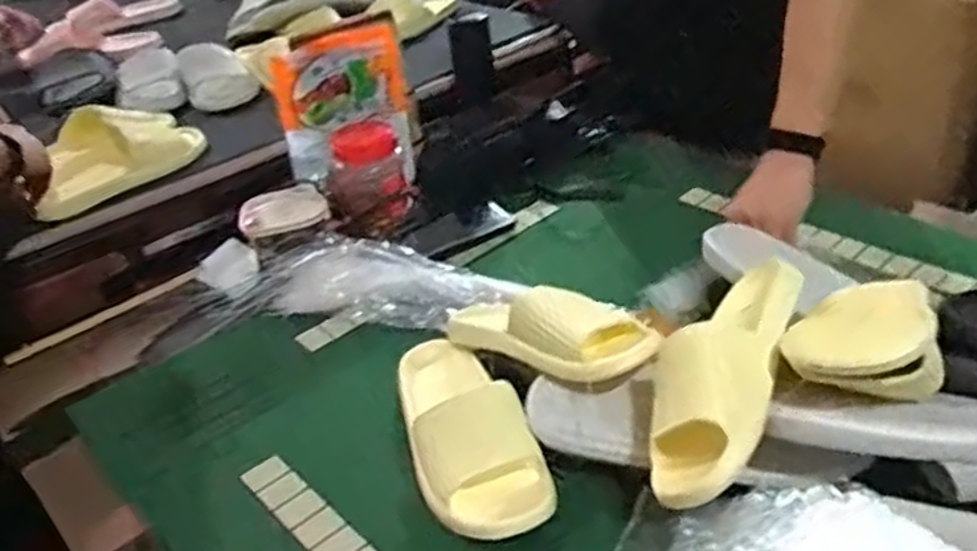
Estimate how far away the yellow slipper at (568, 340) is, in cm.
80.3
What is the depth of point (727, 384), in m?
0.622
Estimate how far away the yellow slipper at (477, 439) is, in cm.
78.1
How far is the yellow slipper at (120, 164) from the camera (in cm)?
112.7
